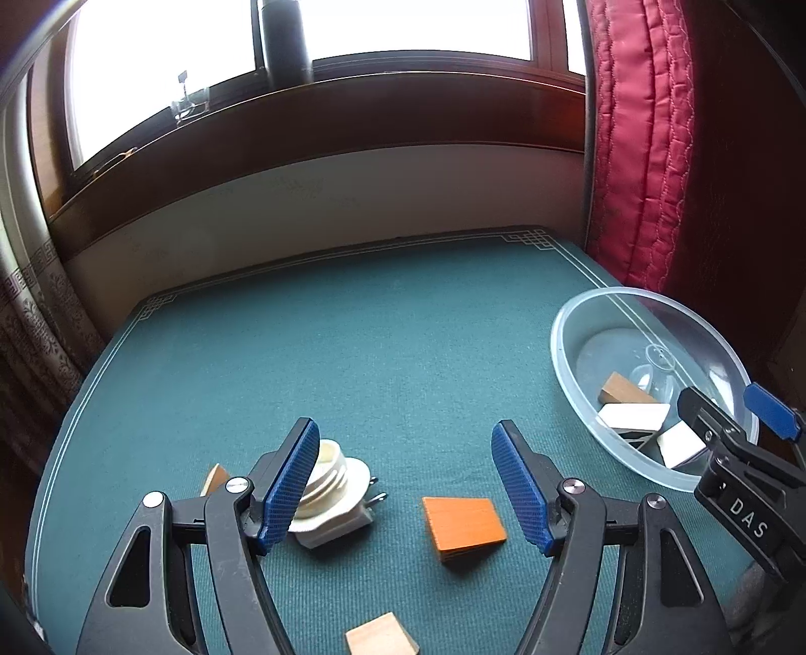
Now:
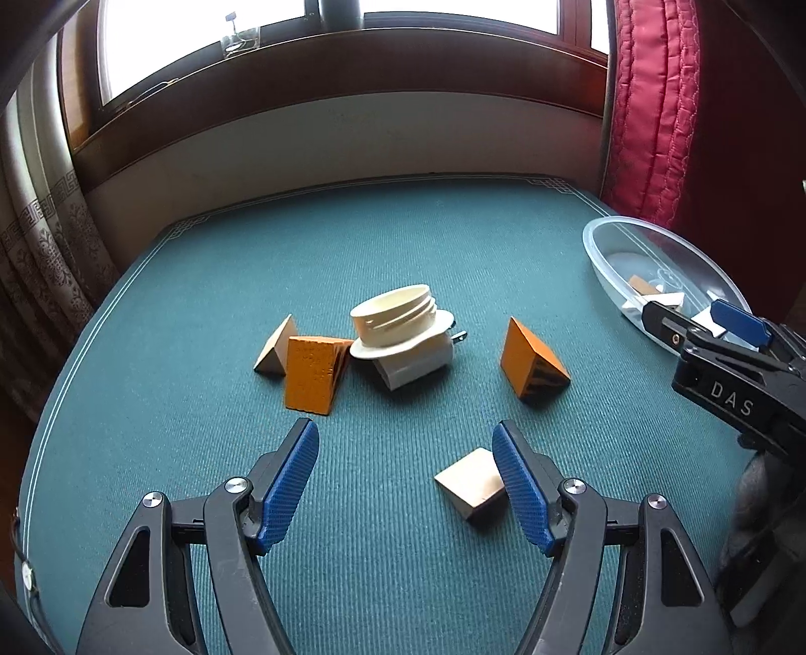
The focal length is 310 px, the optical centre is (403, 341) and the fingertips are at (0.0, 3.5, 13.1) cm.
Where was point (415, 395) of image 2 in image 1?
[334, 554]
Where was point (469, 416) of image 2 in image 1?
[385, 580]
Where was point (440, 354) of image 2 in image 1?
[355, 521]
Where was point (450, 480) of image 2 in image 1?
[359, 640]
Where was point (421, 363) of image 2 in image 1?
[336, 529]
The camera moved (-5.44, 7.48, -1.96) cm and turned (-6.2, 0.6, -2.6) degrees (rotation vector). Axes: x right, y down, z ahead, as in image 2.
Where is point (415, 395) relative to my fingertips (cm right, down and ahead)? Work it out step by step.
Same point in image 1: (334, 554)
Lens distortion: too large to triangulate
Depth by eye ~ 18.0 cm
Right of the camera = (x - centre x) * depth / focal length = (415 - 403) * 18.0 / 310 = 0.7 cm
Down from the camera = (y - centre y) * depth / focal length = (395 - 341) * 18.0 / 310 = 3.1 cm
From the fingertips = (right, down, depth) - fingertips = (0.7, 3.1, 18.0) - (0.0, 3.5, 13.1) = (0.7, -0.4, 4.9) cm
Is that point where the fingertips would close? no
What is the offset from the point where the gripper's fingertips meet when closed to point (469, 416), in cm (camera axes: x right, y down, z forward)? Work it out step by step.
Same point in image 1: (385, 580)
Lens distortion: too large to triangulate
Depth by eye ~ 16.8 cm
Right of the camera ~ 3.7 cm
Down from the camera ~ 4.3 cm
From the fingertips = (right, down, depth) - fingertips = (3.7, 4.3, 16.8) - (0.0, 3.5, 13.1) = (3.7, 0.8, 3.7) cm
Is that point where the fingertips would close? no
